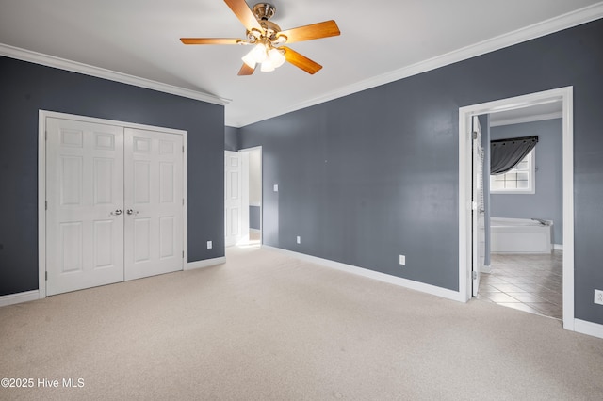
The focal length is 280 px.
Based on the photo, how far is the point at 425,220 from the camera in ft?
11.4

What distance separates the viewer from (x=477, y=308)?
3002 mm

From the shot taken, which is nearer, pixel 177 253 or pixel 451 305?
pixel 451 305

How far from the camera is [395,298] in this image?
3244mm

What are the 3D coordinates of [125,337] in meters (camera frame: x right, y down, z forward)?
(-1.48, 1.15, 2.38)

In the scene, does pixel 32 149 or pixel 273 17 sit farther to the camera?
pixel 32 149

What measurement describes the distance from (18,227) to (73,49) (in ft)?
6.67

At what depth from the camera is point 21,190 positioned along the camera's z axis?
312 centimetres

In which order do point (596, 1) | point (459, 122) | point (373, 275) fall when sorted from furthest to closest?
point (373, 275)
point (459, 122)
point (596, 1)

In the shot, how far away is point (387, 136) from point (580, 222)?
84.3 inches

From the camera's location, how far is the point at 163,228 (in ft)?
13.6

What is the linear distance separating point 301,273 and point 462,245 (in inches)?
86.1

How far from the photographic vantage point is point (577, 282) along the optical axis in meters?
2.49

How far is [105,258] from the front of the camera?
367 cm

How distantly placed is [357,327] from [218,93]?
3.90m

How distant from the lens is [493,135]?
6.92 meters

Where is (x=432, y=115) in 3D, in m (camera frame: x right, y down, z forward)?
(1.57, -1.02, 3.39)

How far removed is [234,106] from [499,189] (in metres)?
6.54

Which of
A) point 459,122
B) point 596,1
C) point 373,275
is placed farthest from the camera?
point 373,275

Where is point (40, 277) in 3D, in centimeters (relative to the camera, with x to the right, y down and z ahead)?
(-297, 88, 322)

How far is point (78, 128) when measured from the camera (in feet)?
11.3

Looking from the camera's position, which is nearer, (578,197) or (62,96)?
(578,197)

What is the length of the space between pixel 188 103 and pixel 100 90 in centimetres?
115
